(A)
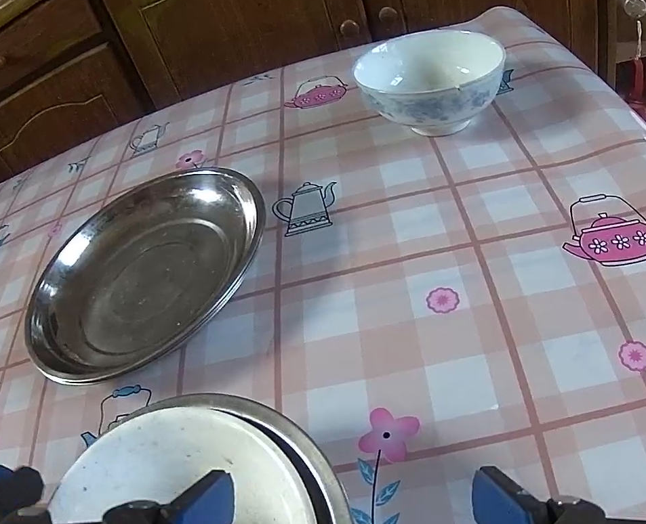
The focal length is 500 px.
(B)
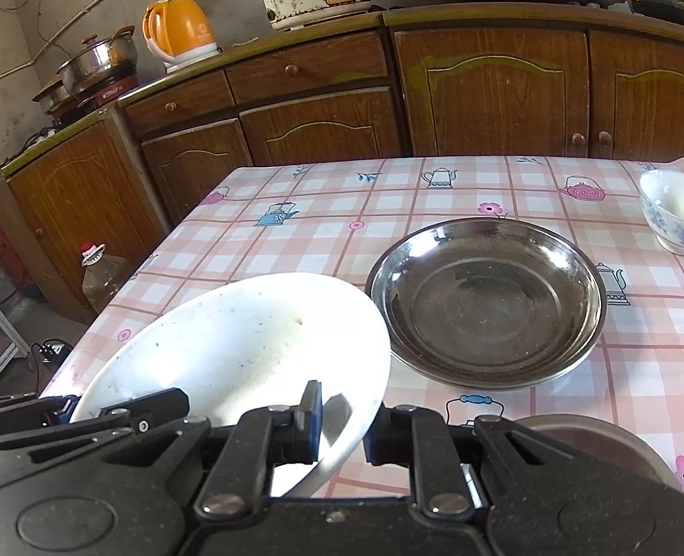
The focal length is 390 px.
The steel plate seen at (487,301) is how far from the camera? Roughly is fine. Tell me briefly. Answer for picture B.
Close to 334 millimetres.
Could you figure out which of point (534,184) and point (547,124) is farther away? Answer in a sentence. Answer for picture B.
Point (547,124) is more distant.
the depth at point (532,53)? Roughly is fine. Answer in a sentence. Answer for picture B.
Its depth is about 554 millimetres.
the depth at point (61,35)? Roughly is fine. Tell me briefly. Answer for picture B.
Somewhere near 1239 millimetres.
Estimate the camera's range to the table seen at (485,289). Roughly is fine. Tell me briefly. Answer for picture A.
281 millimetres from the camera.
